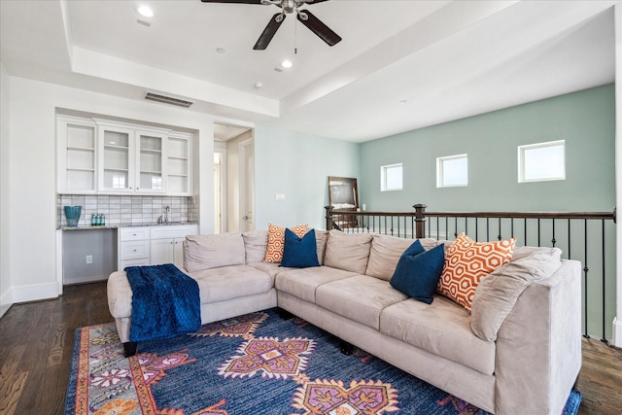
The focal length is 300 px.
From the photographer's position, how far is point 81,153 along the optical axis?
444 centimetres

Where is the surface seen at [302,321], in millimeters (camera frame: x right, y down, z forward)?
(-80, 1099, 2920)

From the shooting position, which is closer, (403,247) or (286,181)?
(403,247)

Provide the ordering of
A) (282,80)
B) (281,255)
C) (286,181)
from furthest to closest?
(286,181) → (282,80) → (281,255)

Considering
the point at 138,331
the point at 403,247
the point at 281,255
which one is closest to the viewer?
the point at 138,331

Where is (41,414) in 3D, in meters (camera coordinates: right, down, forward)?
(-1.46, 1.12, 1.63)

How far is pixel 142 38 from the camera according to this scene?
10.4 ft

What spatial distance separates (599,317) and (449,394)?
3.84 m

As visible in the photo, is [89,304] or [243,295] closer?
[243,295]

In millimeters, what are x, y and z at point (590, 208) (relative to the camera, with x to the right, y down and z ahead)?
(3762, 13, 4066)

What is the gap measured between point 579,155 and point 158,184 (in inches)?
246

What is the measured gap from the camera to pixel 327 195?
6.57 metres

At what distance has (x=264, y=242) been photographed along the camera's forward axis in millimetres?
3637

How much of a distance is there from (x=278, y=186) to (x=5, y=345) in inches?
161

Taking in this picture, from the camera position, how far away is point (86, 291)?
413 cm

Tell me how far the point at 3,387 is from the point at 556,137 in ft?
20.8

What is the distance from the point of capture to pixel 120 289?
236 cm

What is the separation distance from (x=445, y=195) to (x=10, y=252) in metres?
6.43

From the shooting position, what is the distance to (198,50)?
3.44 metres

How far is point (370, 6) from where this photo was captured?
2715 millimetres

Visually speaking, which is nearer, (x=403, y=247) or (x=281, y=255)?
(x=403, y=247)

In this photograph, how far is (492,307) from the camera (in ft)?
4.90

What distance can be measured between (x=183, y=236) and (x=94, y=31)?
2839mm
